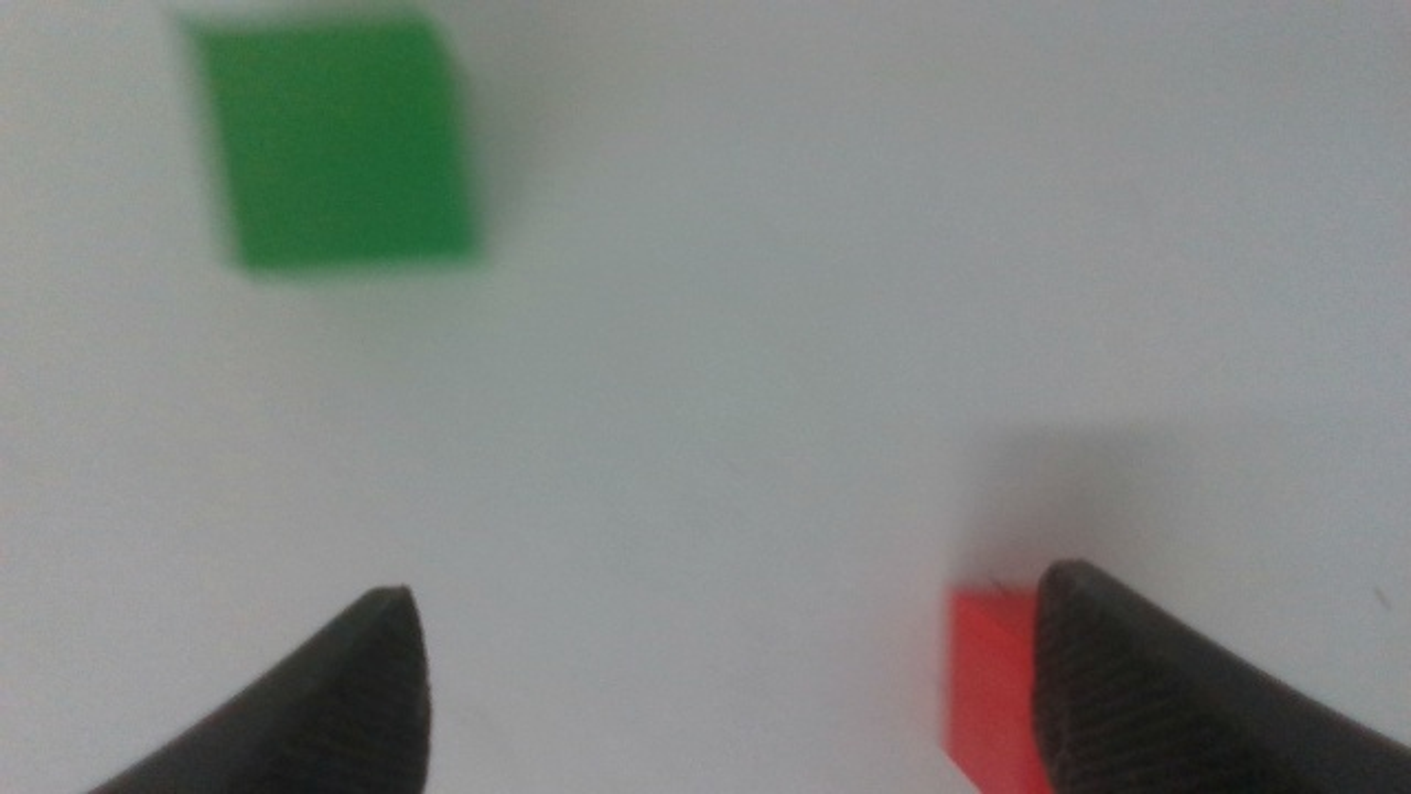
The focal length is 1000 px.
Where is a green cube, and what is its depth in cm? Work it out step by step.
Pixel: (331, 89)
Edges: (219, 149), (458, 132)
Span in the image = sqrt((458 - 219)^2 + (149 - 132)^2) = 240 px
True span: about 5.0 cm
Depth = focal length * true span / span in the image = 1000 * 5.0 / 240 = 20.8 cm
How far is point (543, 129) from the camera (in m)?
0.271
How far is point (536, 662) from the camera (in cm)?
28.4
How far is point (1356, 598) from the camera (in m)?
0.330
